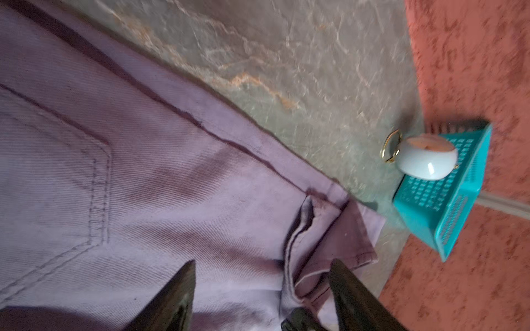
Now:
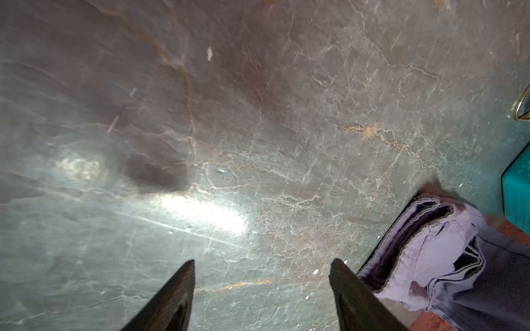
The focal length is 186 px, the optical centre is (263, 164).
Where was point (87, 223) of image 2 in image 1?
out of view
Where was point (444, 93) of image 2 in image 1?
[316, 155]
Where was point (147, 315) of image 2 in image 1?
on the gripper
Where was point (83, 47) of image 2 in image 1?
out of view
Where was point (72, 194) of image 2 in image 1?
out of view
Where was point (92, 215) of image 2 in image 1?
out of view
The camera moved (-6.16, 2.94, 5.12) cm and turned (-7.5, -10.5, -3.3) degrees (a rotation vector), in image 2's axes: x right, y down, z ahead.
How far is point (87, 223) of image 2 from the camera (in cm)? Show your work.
In image 1: out of view, so can't triangulate
Depth ~ 10.2 cm
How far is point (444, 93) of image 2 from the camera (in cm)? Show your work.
In image 1: (316, 155)
Lens distortion: small
With the camera's turn undone = (316, 155) rotated by (7.5, 10.5, 3.3) degrees = (358, 133)
Shift in x = 358 - 444 = -86 px
Pixels from centre = 358 - 263 = 95 px
Depth = (focal length * move right - pixels from centre * move ahead) / shift = (186 * (-6.16) - 95 * 5.12) / (-86) = (-1145.76 - 486.4) / (-86) = -1632.16 / (-86) = 19.0 cm
